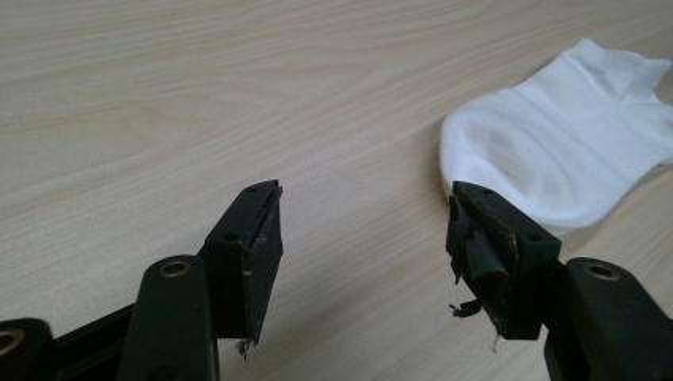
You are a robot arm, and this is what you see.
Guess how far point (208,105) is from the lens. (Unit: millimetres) It's about 167 mm away.
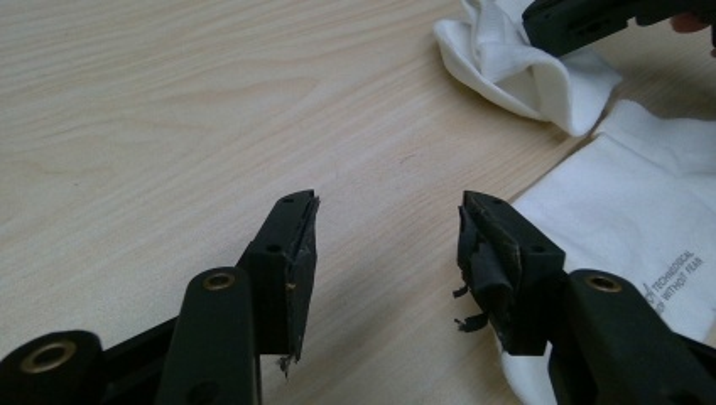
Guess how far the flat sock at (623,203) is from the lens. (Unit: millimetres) It's about 163 mm away.
